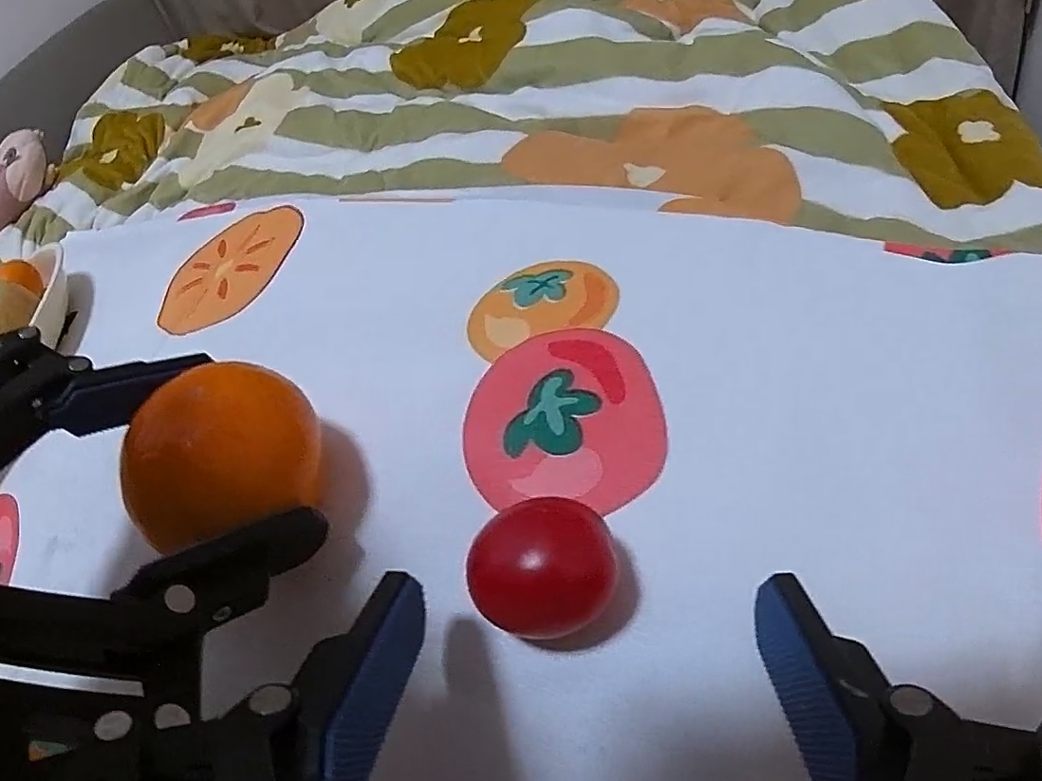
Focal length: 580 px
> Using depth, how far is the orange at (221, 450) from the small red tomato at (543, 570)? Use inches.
3.3 inches
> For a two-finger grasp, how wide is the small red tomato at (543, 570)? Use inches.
1.3 inches
